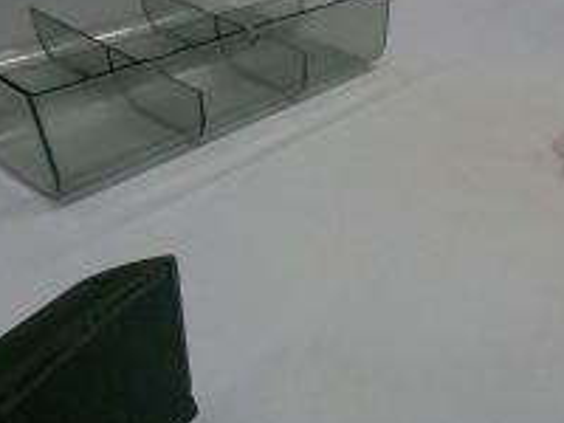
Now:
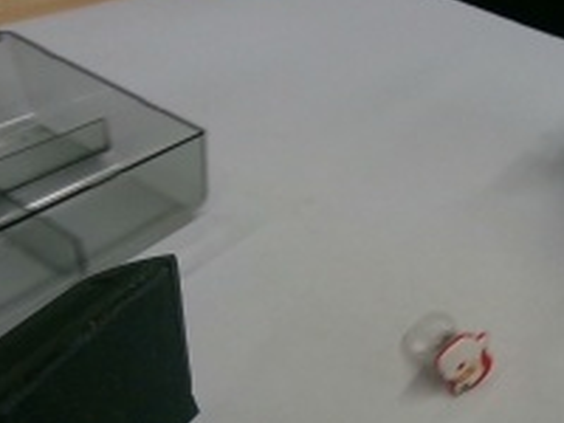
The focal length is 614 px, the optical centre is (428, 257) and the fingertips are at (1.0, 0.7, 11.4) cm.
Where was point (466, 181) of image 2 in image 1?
out of view
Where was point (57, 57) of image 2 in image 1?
out of view
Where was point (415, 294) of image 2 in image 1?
[558, 120]
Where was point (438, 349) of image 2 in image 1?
out of view
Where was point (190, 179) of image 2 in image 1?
[374, 30]
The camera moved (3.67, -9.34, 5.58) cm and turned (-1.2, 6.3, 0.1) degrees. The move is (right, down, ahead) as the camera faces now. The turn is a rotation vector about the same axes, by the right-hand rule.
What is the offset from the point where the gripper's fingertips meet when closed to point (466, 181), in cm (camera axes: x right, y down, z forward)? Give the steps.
Match in image 1: out of view, so can't triangulate
Depth ≈ 33.8 cm
Right of the camera = (x - centre x) * depth / focal length = (466 - 428) * 33.8 / 614 = 2.1 cm
Down from the camera = (y - centre y) * depth / focal length = (181 - 257) * 33.8 / 614 = -4.2 cm
From the fingertips = (right, down, depth) - fingertips = (2.1, -4.2, 33.8) - (1.0, 0.7, 11.4) = (1.1, -4.9, 22.4) cm
Would the fingertips close on that exact spot? no
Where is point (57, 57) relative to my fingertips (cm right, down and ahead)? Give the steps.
Match in image 1: out of view, so can't triangulate
Depth ≈ 26.7 cm
Right of the camera ≈ -16.3 cm
Down from the camera ≈ -8.8 cm
From the fingertips = (right, down, depth) - fingertips = (-16.3, -8.8, 26.7) - (1.0, 0.7, 11.4) = (-17.3, -9.5, 15.3) cm
Would the fingertips close on that exact spot? no
